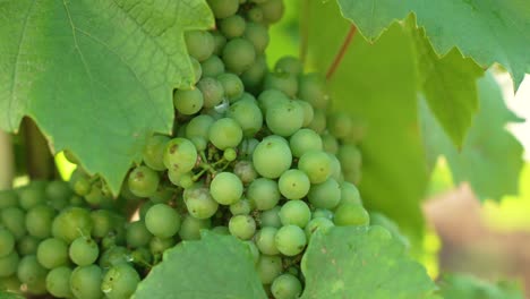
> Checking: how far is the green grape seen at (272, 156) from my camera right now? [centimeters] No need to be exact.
40
